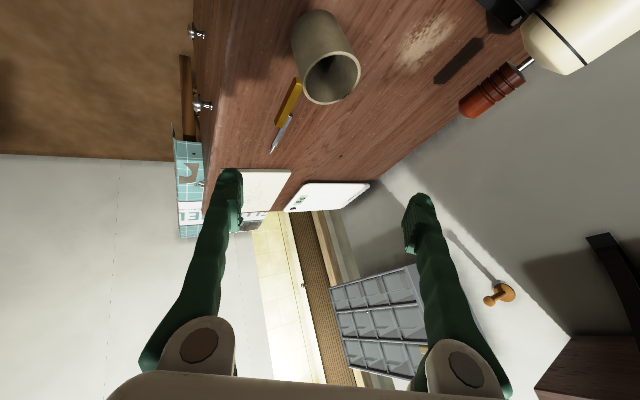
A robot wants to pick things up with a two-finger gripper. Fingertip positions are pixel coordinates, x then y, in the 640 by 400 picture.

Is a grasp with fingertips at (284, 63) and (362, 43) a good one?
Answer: Yes

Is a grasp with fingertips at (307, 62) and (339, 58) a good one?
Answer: No

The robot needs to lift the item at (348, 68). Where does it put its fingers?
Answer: [[290, 78], [360, 40]]

